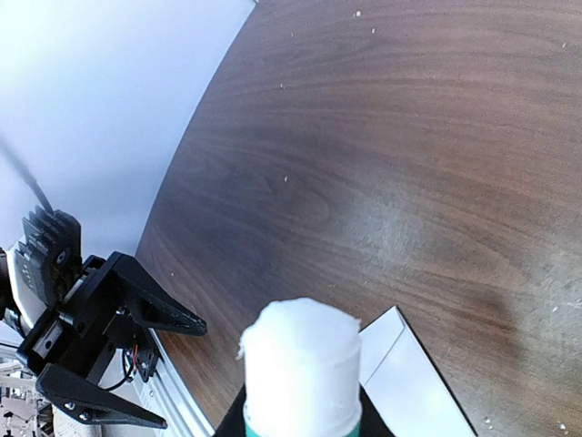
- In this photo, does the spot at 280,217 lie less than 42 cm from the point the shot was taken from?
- yes
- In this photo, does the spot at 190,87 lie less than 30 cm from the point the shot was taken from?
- no
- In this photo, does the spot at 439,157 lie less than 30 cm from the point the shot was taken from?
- yes
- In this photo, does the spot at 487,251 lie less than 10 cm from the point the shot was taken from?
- no
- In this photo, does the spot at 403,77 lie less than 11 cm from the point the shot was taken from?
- no
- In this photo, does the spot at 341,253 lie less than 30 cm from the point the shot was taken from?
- yes
